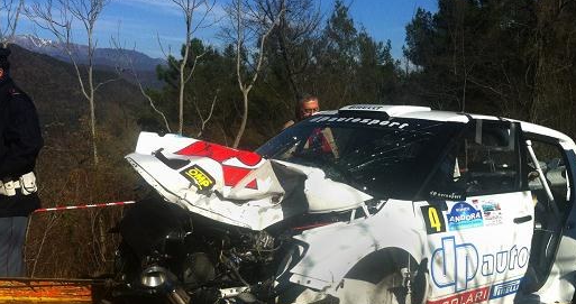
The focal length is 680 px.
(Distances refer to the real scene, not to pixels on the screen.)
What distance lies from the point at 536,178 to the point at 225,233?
11.2 ft

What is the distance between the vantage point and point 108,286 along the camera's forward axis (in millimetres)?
4493

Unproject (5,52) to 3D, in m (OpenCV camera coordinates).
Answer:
(-1.99, -0.70, 4.80)

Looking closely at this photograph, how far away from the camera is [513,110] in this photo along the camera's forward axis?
1804 cm

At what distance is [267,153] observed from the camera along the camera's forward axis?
5.29 metres

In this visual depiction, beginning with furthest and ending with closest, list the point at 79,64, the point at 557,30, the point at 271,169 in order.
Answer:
the point at 557,30 > the point at 79,64 > the point at 271,169

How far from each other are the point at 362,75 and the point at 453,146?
23.0m

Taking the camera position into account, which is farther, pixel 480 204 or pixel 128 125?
pixel 128 125

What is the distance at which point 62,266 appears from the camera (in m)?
7.47

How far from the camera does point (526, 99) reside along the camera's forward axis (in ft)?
59.8

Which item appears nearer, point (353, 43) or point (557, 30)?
point (557, 30)

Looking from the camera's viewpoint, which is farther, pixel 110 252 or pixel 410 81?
pixel 410 81

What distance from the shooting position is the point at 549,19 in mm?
18400

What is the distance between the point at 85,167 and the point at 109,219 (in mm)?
991

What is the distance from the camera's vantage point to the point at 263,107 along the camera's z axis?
2461cm

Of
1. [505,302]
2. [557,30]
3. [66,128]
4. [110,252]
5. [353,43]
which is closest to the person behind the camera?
[505,302]

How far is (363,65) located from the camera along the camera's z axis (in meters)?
28.6

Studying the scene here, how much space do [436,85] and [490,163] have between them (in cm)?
2205

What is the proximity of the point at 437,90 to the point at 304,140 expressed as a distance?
71.6 ft

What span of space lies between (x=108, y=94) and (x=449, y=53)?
16176 millimetres

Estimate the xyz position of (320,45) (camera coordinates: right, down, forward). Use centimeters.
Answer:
(106, -347, 2208)

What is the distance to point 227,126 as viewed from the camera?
64.1 feet

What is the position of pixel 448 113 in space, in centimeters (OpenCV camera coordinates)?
(120, -28, 506)
